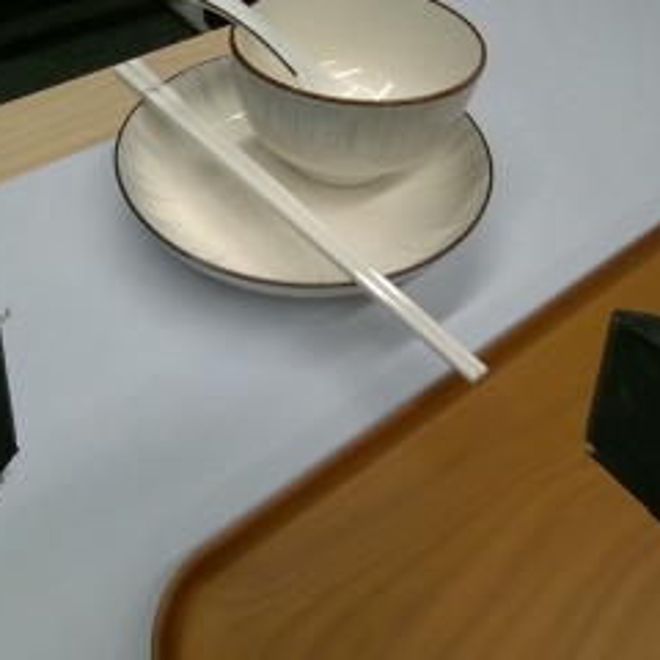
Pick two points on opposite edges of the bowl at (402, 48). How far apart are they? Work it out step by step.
Physical span ≈ 10.0 cm
Edge pixels: (237, 92), (471, 92)
Span in pixels = 471 - 237 = 234 px
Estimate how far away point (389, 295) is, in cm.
22.8
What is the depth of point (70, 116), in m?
0.387
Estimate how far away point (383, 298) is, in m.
0.227
